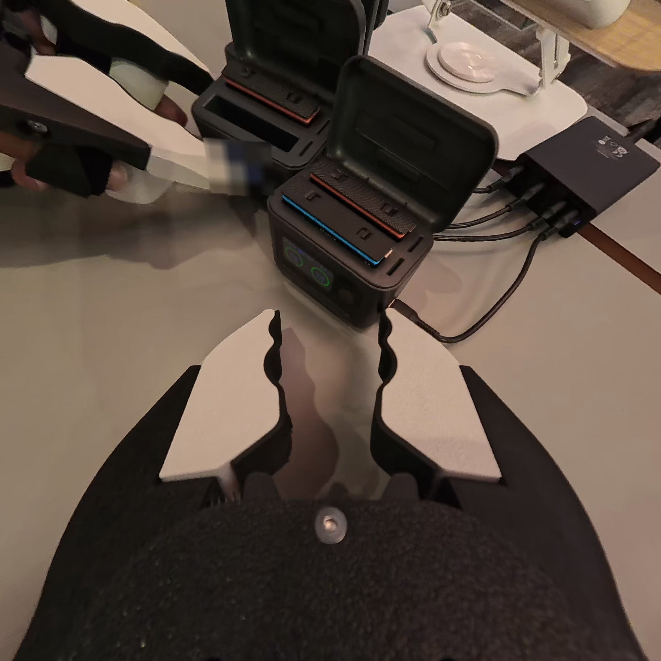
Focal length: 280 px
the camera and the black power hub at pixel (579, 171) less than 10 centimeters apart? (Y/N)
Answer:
N.
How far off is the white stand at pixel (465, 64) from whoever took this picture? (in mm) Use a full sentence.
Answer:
Relative to the camera, the white stand at pixel (465, 64) sits at a depth of 270 millimeters.
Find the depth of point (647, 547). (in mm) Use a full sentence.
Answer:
Relative to the camera, point (647, 547) sits at a depth of 137 millimeters.
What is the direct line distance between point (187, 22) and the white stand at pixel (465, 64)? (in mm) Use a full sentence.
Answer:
Measured point to point, point (187, 22) and the white stand at pixel (465, 64) are 270 millimeters apart.
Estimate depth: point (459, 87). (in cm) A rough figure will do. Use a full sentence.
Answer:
The distance from the camera to point (459, 87) is 26 centimeters.
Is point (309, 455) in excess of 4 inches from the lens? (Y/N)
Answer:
Y.
